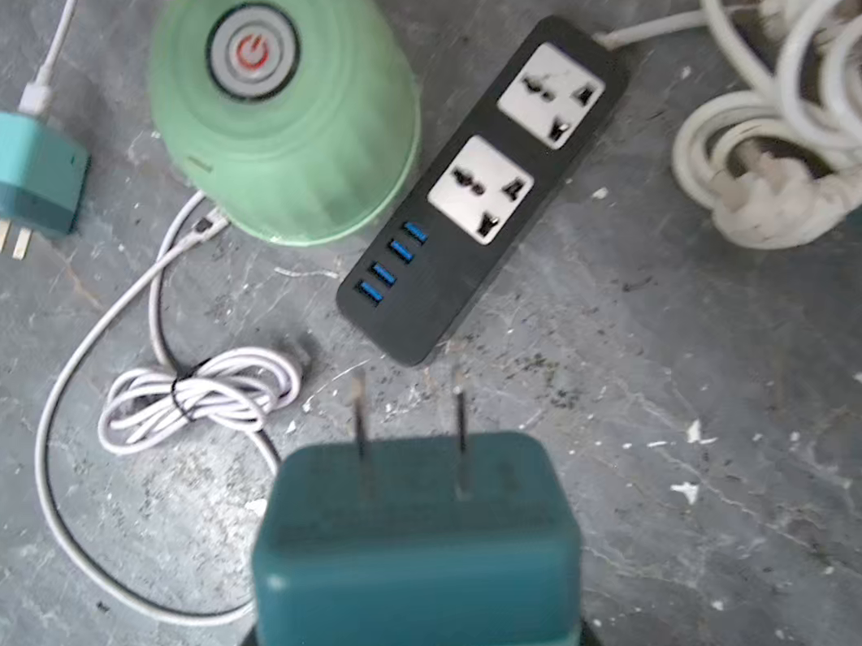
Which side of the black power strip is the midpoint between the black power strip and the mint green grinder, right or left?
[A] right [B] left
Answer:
B
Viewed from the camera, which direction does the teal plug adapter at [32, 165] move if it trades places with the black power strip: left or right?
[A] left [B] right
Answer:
B
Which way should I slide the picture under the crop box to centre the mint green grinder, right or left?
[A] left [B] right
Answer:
B
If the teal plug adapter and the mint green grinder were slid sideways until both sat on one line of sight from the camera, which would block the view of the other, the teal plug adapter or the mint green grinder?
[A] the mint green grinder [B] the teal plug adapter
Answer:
A
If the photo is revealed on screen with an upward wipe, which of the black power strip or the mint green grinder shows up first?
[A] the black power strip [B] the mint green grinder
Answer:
A
